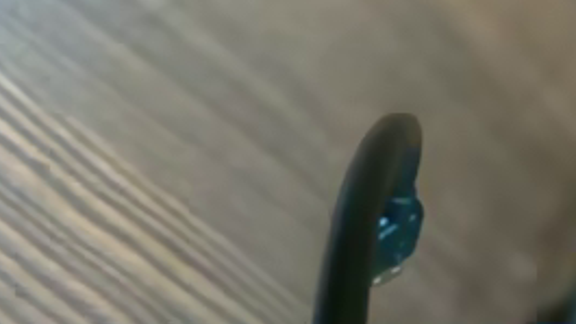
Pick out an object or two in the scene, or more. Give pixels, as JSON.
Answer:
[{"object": "metallic plug", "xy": [394, 227]}]

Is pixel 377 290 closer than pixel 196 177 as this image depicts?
No

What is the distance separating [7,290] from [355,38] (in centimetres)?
14.9

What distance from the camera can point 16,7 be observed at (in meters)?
0.22

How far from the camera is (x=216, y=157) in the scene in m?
0.25

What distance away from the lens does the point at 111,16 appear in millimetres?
233

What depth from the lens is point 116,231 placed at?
247mm

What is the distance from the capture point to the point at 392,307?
0.941 ft

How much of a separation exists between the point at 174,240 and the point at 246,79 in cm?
6.2

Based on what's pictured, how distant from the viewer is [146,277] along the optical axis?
0.25m

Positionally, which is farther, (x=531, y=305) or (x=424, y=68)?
(x=531, y=305)

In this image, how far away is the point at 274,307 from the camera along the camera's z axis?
271mm

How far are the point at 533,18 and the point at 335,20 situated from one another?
8.7 centimetres

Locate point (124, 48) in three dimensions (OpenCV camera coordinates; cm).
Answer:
(-5.3, -3.7, 23.6)

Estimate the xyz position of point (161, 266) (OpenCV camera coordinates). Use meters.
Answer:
(-0.044, 0.037, 0.254)

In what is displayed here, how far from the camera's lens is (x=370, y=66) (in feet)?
0.87

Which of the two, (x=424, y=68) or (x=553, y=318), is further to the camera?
(x=553, y=318)

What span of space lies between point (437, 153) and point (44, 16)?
0.15m
